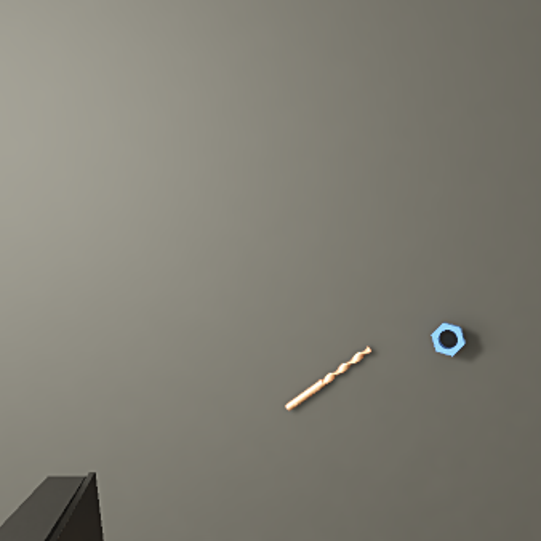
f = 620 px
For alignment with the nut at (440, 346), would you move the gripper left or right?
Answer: right
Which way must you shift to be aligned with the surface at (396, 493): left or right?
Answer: right
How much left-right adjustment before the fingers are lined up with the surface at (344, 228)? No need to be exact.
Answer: right 1 cm
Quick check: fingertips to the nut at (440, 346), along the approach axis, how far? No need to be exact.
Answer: roughly 21 cm
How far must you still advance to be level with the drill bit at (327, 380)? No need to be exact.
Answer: roughly 23 cm
